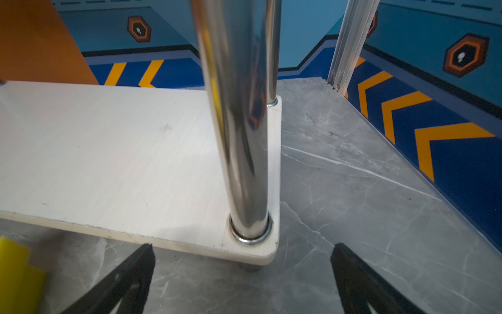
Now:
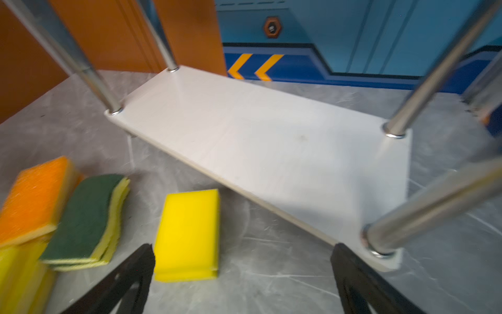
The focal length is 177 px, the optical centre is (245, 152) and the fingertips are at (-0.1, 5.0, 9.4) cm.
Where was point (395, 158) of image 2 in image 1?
[271, 125]
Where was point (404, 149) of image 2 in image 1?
[277, 114]
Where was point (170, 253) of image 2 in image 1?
out of view
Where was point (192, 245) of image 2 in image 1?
out of view
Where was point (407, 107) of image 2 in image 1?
[271, 77]
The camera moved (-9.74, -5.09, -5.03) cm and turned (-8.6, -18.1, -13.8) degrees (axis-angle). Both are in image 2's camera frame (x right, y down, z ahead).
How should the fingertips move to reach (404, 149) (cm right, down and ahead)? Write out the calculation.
Same point in image 1: (277, 114)
Lens distortion: small
Corrected for the turn = (277, 114) rotated by (8.6, 18.1, 13.8) degrees = (357, 96)
Shift in y = 96 - 149 = -53 px
Pixels from centre = 96 - 152 = -56 px
Depth = (focal length · move down - pixels from centre · move ahead) / shift = (177 · (-5.09) - (-56) · (-5.03)) / (-53) = (-900.93 - 281.68) / (-53) = -1182.61 / (-53) = 22.3 cm
Right of the camera ≈ 20.3 cm
Down from the camera ≈ -0.3 cm
Offset = (right, down, depth) - fingertips = (20.3, -0.3, 22.3) - (-0.1, 5.0, 9.4) = (20.4, -5.3, 12.9) cm
Between the fingers? no
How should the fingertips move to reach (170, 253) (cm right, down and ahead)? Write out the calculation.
Same point in image 1: out of view, so can't triangulate
Estimated depth ≈ 19.6 cm
Right of the camera ≈ -8.3 cm
Down from the camera ≈ 10.5 cm
Offset = (right, down, depth) - fingertips = (-8.3, 10.5, 19.6) - (-0.1, 5.0, 9.4) = (-8.2, 5.5, 10.2) cm
Between the fingers? no
